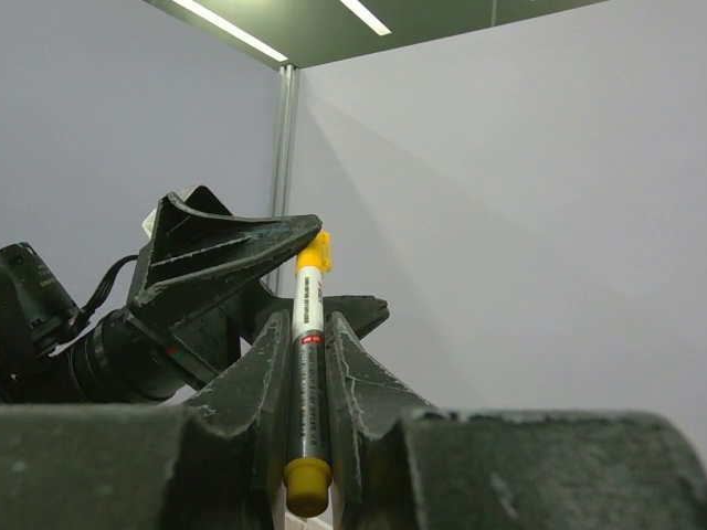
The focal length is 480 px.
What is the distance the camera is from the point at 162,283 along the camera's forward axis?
19.5cm

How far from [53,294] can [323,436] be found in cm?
22.7

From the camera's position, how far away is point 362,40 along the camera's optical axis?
2.343 meters

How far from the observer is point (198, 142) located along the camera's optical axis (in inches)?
33.06

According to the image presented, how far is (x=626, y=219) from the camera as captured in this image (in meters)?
0.660

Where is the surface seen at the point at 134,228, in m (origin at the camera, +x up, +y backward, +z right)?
(0.060, -0.749, -0.357)

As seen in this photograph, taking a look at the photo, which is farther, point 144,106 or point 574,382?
point 144,106

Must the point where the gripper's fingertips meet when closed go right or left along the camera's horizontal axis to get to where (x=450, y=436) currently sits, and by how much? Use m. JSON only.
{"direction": "right", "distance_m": 0.021}

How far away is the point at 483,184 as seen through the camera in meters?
0.768

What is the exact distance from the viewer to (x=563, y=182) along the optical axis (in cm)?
70.2

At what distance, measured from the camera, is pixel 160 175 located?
0.783 meters

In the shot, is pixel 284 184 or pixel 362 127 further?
pixel 284 184

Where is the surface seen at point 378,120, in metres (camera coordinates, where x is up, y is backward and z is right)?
(0.262, -0.876, 0.044)

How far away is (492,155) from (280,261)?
0.636 metres

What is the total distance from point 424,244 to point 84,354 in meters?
0.639

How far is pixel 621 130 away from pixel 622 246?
15.5 cm

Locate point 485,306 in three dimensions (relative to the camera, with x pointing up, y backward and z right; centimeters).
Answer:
(-6.5, -76.3, 20.4)

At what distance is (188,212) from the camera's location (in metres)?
0.242

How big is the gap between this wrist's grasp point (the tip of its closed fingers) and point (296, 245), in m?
0.055

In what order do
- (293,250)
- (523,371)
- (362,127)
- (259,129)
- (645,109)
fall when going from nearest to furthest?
(293,250) < (645,109) < (523,371) < (362,127) < (259,129)

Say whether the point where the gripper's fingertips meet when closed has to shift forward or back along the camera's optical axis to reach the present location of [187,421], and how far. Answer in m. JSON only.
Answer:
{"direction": "back", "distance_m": 0.115}

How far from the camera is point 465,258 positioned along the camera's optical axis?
0.780m

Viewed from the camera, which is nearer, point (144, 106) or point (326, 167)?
point (144, 106)

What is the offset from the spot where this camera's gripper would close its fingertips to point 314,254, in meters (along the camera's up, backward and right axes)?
(0.021, -0.041, -0.002)

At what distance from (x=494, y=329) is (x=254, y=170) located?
548 mm

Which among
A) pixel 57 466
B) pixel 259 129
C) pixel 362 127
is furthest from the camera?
pixel 259 129

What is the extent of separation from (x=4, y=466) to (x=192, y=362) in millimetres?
197
